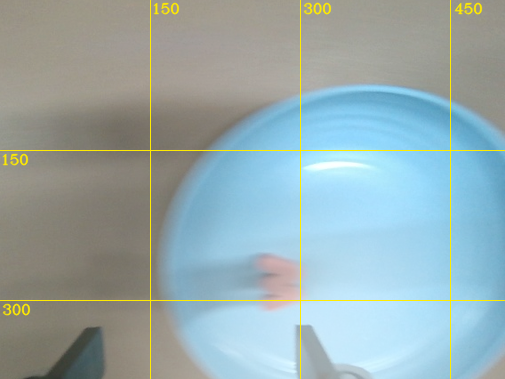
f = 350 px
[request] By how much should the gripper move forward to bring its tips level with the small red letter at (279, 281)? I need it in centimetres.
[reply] 4.0cm
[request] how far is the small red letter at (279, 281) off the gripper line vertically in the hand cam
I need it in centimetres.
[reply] up by 1.1cm
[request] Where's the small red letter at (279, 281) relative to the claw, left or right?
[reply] right
